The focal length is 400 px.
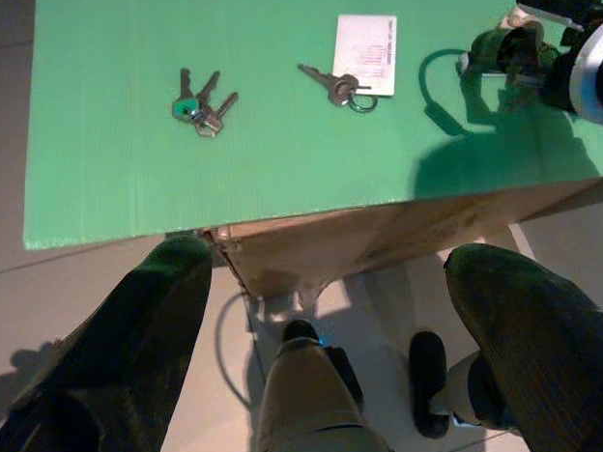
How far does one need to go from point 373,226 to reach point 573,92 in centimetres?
19.0

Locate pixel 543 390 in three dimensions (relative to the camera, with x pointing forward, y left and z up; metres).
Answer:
(0.065, -0.041, -0.028)

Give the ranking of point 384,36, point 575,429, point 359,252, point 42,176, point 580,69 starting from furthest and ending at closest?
point 359,252
point 384,36
point 42,176
point 580,69
point 575,429

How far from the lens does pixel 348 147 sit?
302mm

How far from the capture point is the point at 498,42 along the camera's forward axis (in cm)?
26.8

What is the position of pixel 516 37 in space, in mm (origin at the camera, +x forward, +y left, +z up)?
(253, -141, 124)

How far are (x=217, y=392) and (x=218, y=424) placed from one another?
0.05 metres

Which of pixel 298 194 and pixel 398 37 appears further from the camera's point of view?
pixel 398 37

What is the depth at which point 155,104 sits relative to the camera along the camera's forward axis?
0.30 m

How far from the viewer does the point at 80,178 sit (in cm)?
28.5

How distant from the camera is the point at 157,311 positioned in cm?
6.8

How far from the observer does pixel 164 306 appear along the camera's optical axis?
0.07 m

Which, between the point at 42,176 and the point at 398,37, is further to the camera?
the point at 398,37

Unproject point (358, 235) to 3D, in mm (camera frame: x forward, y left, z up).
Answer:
(389, -57, -10)

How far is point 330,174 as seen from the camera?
0.29 metres

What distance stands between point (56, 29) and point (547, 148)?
41.1 centimetres

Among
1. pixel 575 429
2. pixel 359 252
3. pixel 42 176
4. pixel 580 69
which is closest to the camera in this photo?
pixel 575 429

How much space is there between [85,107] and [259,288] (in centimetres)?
38.9

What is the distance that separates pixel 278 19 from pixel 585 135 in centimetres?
27.1

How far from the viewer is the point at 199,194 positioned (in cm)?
28.5

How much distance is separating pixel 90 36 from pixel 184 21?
77mm

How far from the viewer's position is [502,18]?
0.34 m

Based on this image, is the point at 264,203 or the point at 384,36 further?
the point at 384,36
